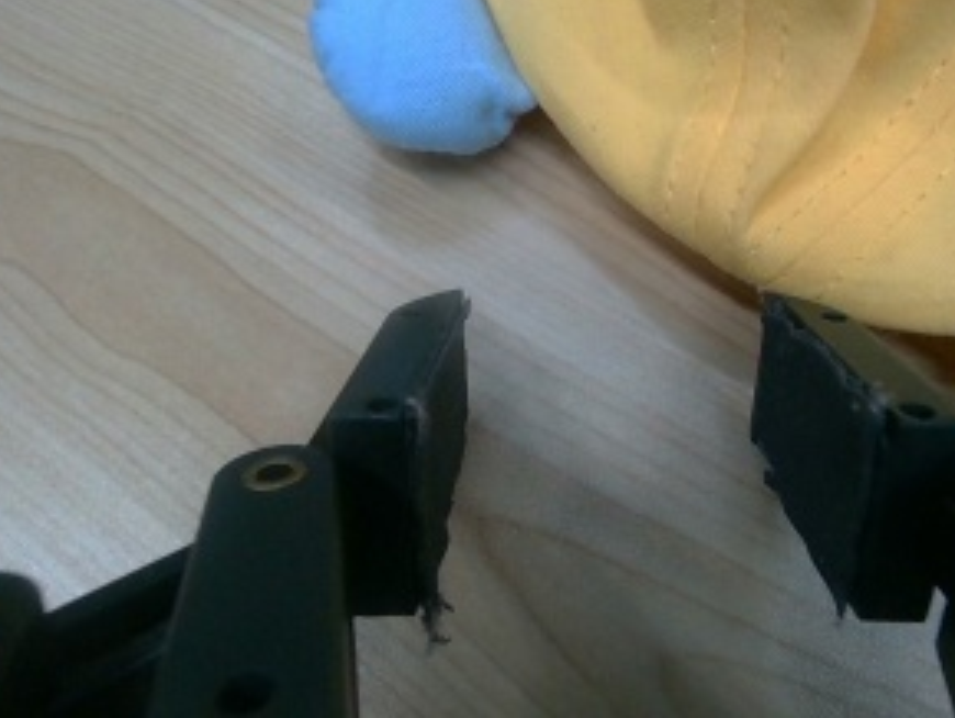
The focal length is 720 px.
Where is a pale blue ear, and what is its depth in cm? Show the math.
Pixel: (419, 70)
Edge pixels: (329, 85), (486, 9)
Size in pixels = √((486 - 329)² + (85 - 9)²) = 174 px
True size ≈ 2.9 cm
Depth = focal length · true size / size in pixels = 720 · 2.9 / 174 = 12.0 cm
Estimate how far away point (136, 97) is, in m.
0.145
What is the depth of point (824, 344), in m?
0.080
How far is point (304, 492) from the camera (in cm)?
6.4
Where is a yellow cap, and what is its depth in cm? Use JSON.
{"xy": [913, 116], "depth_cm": 10.3}
